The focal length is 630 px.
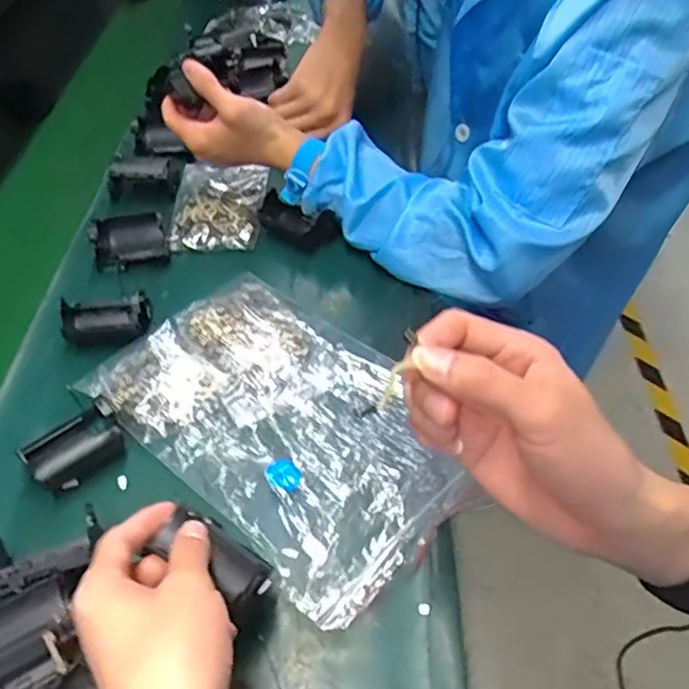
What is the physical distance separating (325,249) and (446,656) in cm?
37.5

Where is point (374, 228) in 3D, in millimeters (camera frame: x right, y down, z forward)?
(28, -107, 595)

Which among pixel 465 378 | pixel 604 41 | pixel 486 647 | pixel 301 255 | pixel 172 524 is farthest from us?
pixel 486 647

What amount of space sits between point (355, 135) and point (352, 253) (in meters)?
0.109

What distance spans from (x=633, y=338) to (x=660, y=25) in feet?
3.444

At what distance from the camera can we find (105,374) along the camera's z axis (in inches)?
19.86

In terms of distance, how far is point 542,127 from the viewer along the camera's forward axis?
0.517 m

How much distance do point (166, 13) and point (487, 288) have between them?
0.890 metres

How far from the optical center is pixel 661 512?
28.9cm

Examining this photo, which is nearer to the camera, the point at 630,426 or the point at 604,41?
the point at 604,41

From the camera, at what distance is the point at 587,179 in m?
0.520

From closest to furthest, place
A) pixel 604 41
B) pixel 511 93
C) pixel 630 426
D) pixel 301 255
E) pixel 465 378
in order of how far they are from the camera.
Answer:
pixel 465 378, pixel 604 41, pixel 511 93, pixel 301 255, pixel 630 426

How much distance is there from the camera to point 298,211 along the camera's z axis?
632mm

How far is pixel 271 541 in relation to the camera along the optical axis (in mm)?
401

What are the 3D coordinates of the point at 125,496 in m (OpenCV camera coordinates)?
(-0.158, 0.109, 0.445)

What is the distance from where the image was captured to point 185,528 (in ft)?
1.126

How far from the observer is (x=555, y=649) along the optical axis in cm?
101.8

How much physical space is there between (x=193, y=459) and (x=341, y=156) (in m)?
0.306

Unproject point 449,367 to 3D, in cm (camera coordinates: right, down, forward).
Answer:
(4.8, 1.1, 29.2)

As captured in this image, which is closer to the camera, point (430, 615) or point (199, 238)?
point (430, 615)

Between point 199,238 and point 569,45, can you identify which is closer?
point 569,45

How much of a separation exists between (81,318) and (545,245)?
1.328 ft

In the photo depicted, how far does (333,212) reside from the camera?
61.4 cm
